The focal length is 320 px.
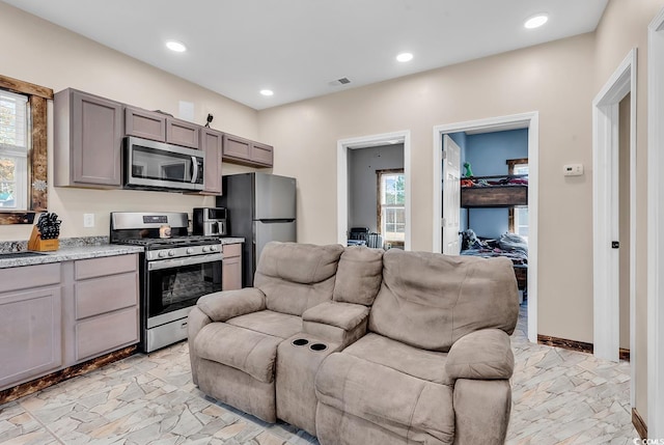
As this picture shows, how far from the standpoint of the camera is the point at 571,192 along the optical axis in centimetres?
292

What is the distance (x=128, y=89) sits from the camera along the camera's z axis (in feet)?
10.7

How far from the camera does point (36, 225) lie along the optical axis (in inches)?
99.4

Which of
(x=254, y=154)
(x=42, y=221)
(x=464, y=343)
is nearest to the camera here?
(x=464, y=343)

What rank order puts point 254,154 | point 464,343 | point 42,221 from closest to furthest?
point 464,343 → point 42,221 → point 254,154

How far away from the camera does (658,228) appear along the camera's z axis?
1606 millimetres

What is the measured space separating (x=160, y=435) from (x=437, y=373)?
1.58 meters

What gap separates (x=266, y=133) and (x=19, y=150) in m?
2.80

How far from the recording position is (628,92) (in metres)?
2.43

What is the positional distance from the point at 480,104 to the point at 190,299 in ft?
11.8

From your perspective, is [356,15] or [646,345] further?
[356,15]

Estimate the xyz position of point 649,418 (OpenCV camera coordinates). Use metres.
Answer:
(1.60, 0.98, 1.61)

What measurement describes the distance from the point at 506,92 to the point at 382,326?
8.80 ft

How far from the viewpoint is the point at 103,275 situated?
2.56 m

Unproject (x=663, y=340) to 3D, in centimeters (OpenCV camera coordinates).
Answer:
(162, 58, 156)

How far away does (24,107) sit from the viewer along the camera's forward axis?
2602 millimetres

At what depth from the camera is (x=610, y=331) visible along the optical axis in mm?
2676

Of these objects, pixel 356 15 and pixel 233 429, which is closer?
pixel 233 429

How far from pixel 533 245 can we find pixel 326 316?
7.57 ft

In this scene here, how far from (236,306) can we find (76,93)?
2.18 meters

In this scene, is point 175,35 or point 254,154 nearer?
point 175,35

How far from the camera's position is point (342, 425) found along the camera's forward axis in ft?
5.04

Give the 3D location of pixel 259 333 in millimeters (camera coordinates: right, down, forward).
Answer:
(-450, 693, 2000)
